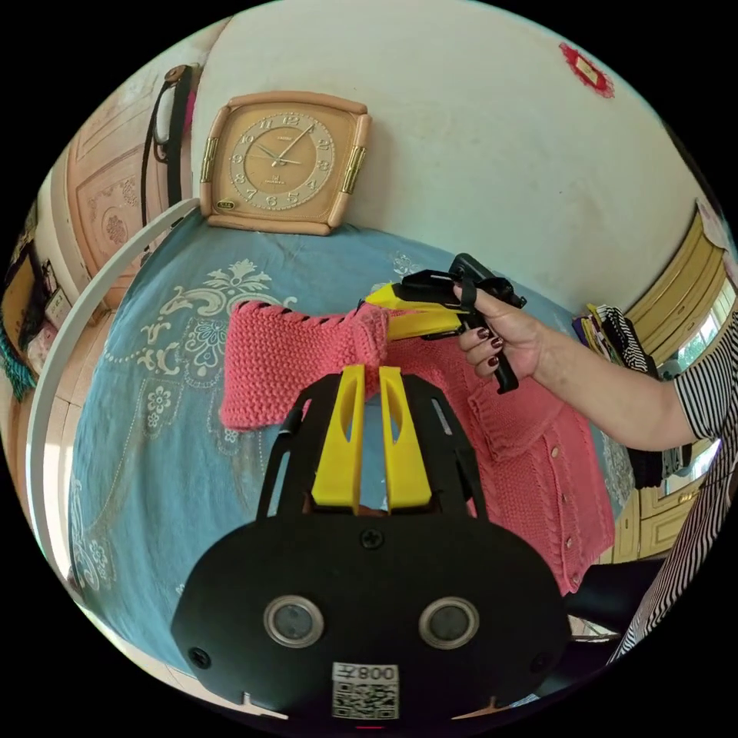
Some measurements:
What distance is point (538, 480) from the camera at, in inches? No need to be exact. It's roughly 12 in from the lens.
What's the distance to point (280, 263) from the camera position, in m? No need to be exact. 0.40 m from the camera.
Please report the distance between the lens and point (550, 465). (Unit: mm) Close to 324 mm.
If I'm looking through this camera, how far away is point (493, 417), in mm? That's 328 mm.
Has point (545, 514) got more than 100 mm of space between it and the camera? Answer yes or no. yes
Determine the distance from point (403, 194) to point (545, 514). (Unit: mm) ~847 mm
